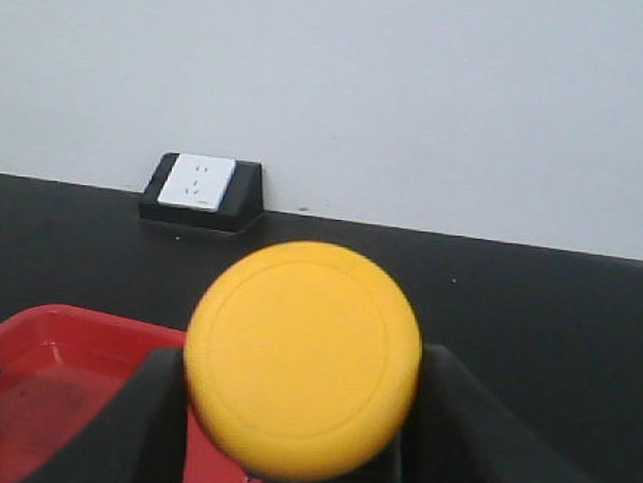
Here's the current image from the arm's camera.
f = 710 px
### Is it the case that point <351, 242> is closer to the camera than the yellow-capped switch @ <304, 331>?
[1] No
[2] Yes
[1]

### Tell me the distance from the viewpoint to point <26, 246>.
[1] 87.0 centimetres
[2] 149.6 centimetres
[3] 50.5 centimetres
[1]

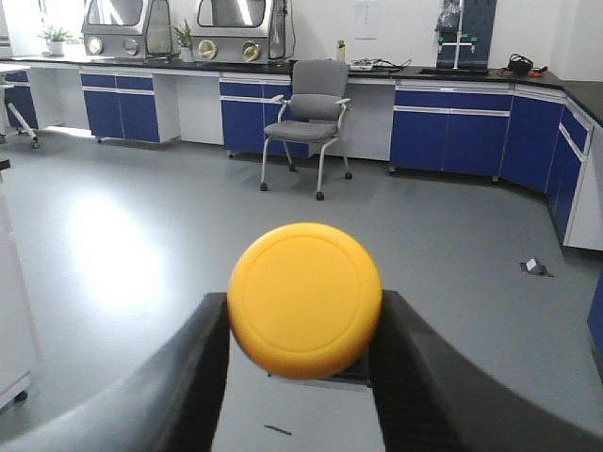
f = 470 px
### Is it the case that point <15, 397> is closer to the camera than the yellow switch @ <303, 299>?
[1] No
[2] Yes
[1]

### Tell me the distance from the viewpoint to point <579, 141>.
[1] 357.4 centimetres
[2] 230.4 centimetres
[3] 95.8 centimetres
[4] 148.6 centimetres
[2]

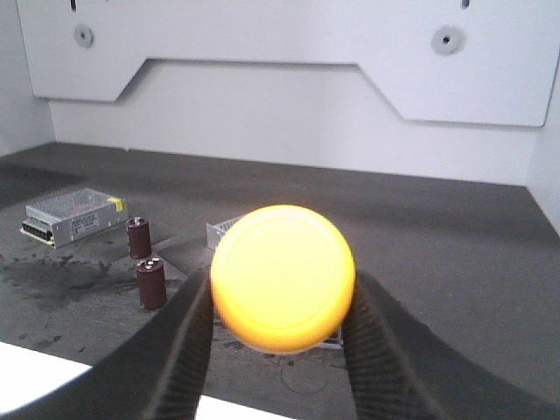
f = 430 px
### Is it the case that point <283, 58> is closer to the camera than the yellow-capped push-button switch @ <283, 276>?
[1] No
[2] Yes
[1]

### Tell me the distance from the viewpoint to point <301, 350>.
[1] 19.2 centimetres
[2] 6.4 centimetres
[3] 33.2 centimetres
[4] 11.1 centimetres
[4]

